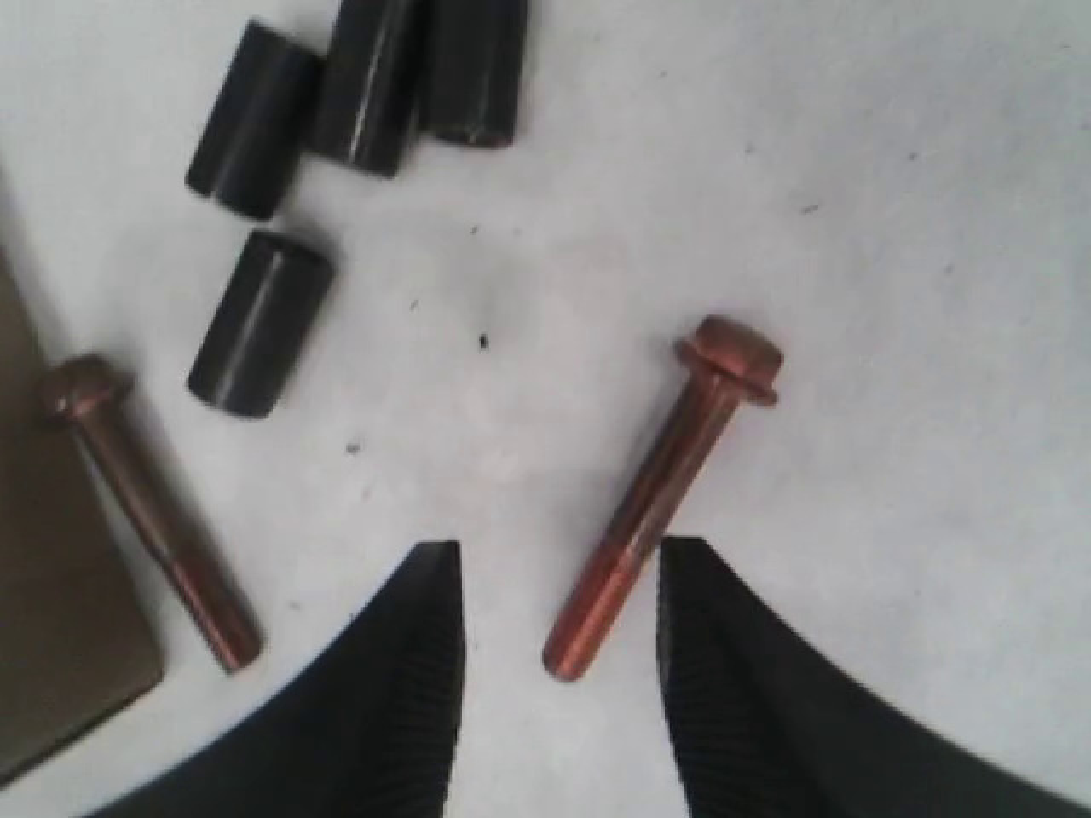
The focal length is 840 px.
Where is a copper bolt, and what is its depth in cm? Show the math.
Pixel: (86, 391)
Endpoints: (63, 363), (260, 645)
Size in the image = sqrt((260 - 63)^2 + (645 - 363)^2) = 344 px
Physical size ≈ 7.3 cm
Distance = focal length * physical size / size in the image = 840 * 7.3 / 344 = 17.8 cm
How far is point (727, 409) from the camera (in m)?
0.149
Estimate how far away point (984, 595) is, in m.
0.152
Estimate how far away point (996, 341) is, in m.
0.149
